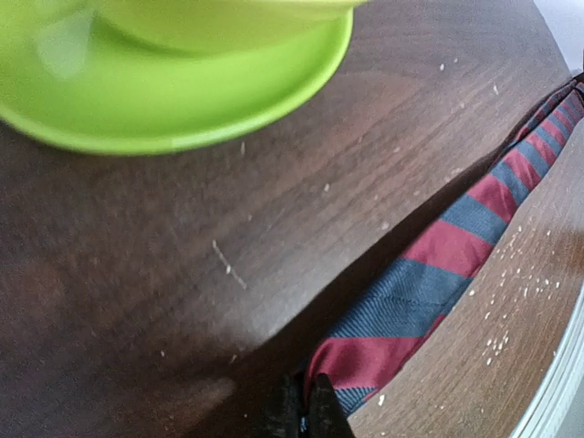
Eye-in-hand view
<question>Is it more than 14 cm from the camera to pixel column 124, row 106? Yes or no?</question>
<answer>No</answer>
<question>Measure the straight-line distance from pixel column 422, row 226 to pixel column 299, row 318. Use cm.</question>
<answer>Approximately 7.0 cm</answer>
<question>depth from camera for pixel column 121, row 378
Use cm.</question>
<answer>Approximately 7.8 cm</answer>
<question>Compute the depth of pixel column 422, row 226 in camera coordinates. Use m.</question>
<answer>Approximately 0.132 m</answer>
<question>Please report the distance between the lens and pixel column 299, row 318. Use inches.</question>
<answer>Approximately 4.1 in</answer>
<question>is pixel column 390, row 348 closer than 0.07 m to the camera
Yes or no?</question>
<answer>No</answer>
